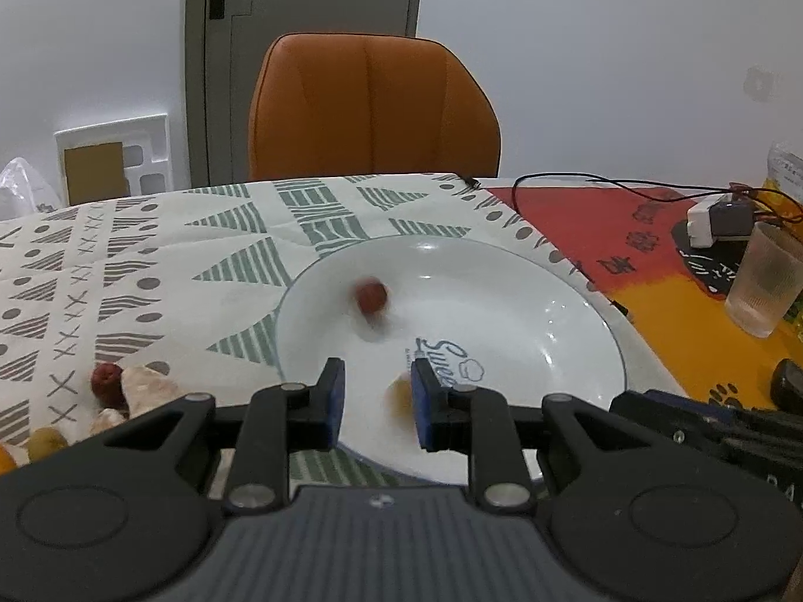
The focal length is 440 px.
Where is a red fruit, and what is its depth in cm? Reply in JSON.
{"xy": [369, 293], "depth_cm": 29.4}
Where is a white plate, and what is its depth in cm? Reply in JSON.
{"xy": [489, 317], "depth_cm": 30.6}
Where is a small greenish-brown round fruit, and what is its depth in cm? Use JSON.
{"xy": [44, 440], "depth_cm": 16.0}
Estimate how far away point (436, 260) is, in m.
0.323
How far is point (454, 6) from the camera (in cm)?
133.0
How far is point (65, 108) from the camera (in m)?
1.224
